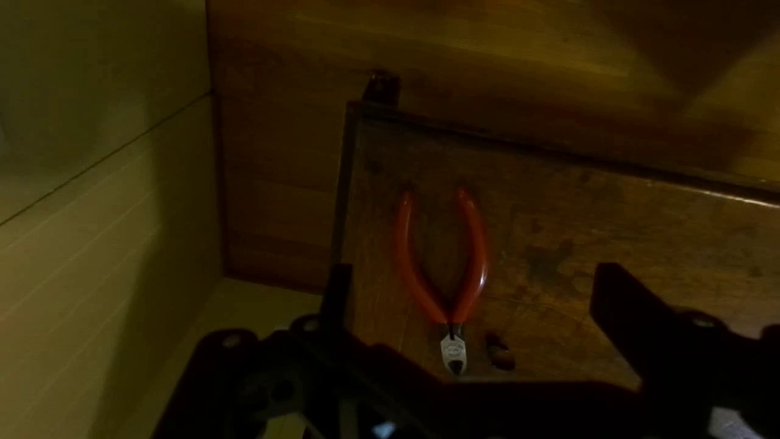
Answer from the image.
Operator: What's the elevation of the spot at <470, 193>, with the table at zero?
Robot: 0.0 centimeters.
